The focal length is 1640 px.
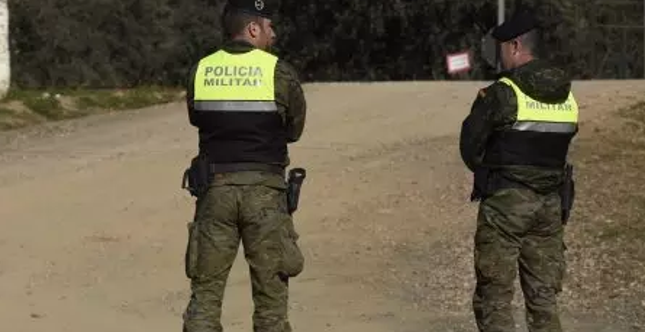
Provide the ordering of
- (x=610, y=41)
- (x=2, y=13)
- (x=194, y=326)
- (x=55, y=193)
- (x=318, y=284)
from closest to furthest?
(x=194, y=326), (x=318, y=284), (x=55, y=193), (x=2, y=13), (x=610, y=41)

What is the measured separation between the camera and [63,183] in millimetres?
15258

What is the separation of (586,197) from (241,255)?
10.3ft

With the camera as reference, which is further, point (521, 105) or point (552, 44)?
point (552, 44)

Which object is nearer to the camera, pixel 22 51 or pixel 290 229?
pixel 290 229

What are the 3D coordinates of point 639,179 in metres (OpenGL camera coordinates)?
(2.87, -0.12, -14.85)

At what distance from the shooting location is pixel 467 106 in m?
19.2

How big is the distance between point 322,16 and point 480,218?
40448 millimetres

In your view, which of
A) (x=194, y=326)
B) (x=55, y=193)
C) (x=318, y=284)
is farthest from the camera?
(x=55, y=193)

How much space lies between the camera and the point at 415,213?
538 inches

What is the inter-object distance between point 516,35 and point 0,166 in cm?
989

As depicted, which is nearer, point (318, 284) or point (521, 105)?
point (521, 105)

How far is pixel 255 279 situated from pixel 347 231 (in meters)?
5.96

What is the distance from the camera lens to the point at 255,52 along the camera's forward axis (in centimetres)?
724

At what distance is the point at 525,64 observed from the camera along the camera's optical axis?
24.1ft

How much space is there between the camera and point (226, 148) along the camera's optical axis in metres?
7.22

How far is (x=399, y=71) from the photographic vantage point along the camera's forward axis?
1807 inches

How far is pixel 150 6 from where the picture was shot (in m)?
60.2

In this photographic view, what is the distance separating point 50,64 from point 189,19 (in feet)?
51.0

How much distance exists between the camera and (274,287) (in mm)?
7271

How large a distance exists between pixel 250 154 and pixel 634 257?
529 cm

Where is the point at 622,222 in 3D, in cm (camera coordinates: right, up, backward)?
(235, -44, -1284)

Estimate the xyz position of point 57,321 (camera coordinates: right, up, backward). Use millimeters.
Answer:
(-1674, -979, -10374)
